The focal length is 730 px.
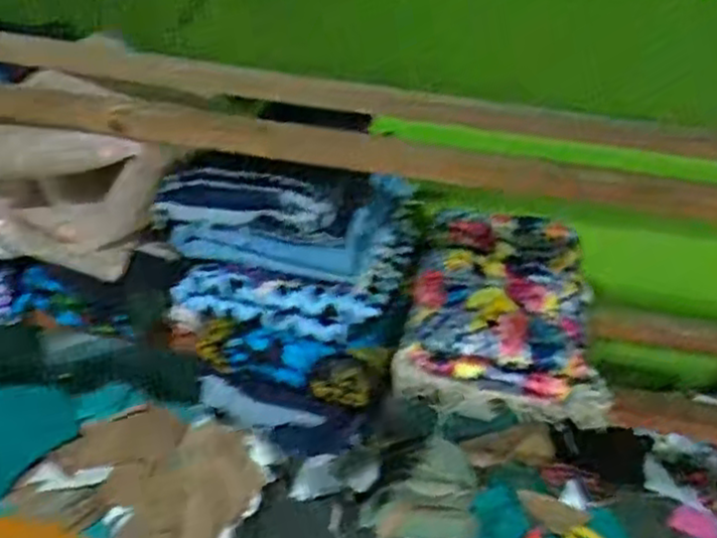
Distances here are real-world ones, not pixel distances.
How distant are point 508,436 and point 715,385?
0.39 m

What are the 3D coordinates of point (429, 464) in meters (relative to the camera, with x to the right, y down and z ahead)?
(0.089, 0.246, 0.918)

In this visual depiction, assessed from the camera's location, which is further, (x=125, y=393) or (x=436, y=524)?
(x=125, y=393)

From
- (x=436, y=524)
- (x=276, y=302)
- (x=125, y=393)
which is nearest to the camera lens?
(x=276, y=302)

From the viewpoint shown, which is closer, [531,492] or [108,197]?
[108,197]

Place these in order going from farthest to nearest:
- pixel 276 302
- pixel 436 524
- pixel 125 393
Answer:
pixel 125 393, pixel 436 524, pixel 276 302

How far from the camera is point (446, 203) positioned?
47.38 inches

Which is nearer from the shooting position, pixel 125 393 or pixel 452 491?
pixel 452 491

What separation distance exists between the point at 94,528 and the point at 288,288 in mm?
421

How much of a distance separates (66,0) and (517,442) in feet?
2.70

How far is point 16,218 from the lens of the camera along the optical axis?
0.73 m

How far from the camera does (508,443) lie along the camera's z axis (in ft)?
3.40

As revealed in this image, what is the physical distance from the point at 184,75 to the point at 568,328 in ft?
1.87

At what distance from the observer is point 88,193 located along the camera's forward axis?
0.71 m

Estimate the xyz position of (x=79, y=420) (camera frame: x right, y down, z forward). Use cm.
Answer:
(-38.2, 20.7, 100.0)

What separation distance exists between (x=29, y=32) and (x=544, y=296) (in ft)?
2.28

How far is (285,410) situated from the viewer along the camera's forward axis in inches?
28.04

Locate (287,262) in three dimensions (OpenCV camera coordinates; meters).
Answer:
(-0.066, -0.006, 0.683)

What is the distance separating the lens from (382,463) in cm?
90.1

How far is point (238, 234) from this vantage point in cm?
68.9

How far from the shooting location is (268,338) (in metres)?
0.68

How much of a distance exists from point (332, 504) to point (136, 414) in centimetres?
31.4

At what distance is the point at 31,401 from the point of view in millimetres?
1007
